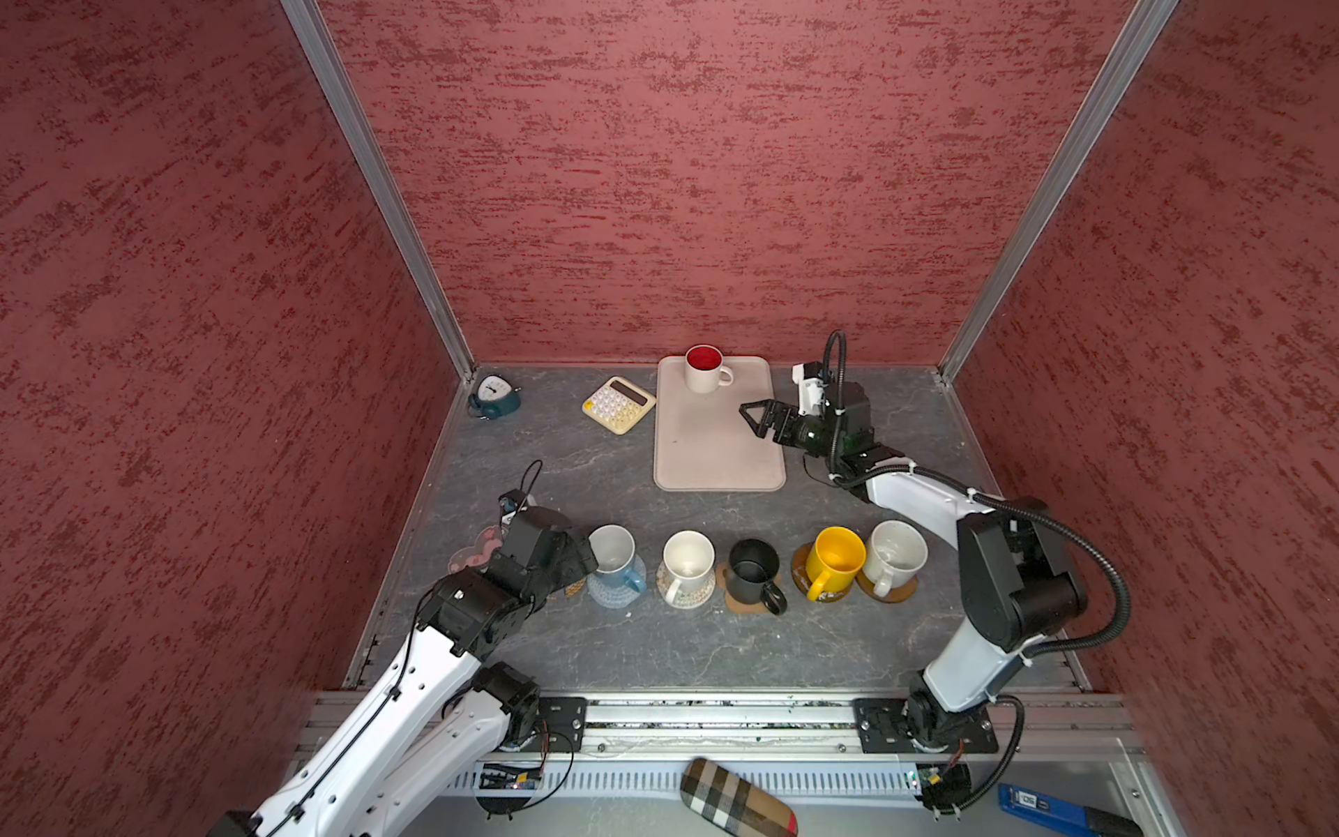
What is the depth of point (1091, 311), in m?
0.84
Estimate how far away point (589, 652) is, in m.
0.83
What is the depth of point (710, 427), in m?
1.12
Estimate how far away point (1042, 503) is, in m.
0.51
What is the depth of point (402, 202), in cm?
94.8
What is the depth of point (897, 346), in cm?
121.7
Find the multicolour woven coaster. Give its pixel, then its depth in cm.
(686, 598), 87.6 cm
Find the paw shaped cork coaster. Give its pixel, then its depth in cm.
(735, 608), 87.3 cm
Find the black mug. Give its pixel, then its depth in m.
(752, 563), 0.902 m
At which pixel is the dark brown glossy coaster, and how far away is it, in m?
(798, 566), 0.918 m
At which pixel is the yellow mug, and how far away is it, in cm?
(835, 558), 89.9 cm
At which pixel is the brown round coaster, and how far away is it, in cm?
(898, 594), 88.2 cm
